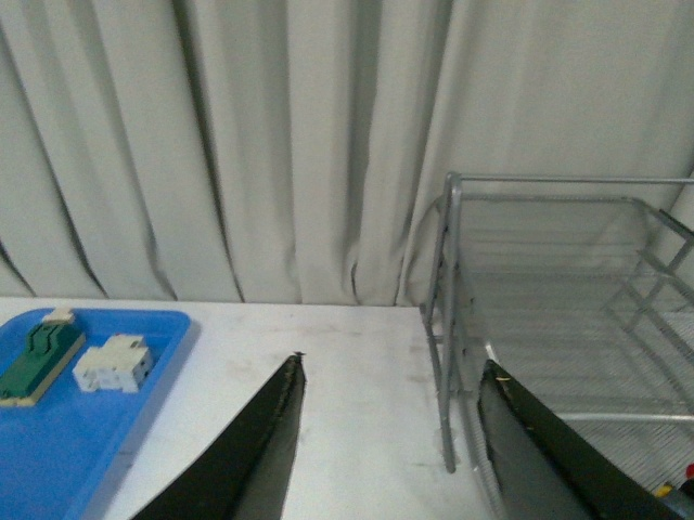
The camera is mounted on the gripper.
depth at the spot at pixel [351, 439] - 46 cm.
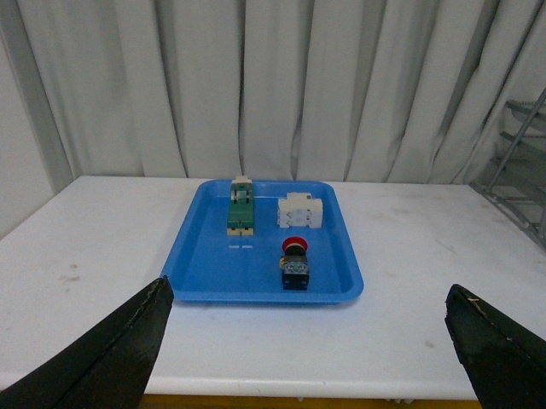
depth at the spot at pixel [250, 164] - 72 cm.
